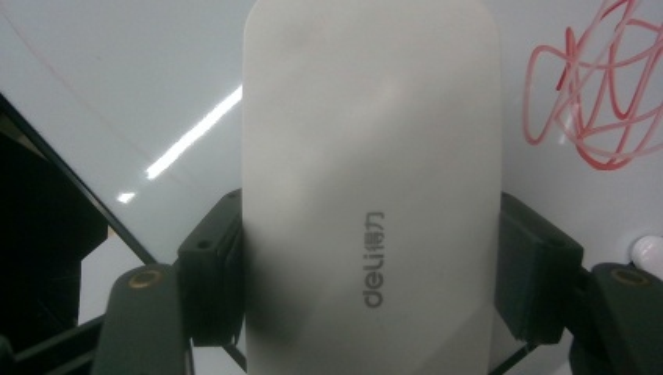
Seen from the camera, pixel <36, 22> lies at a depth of 0.10 m.
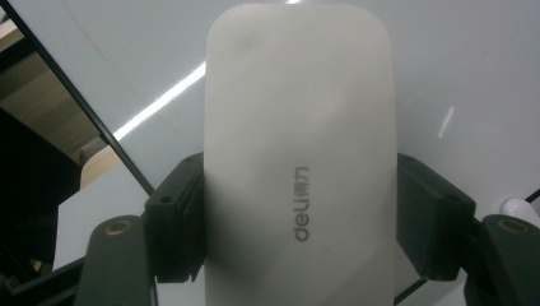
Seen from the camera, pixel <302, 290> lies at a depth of 0.08 m.
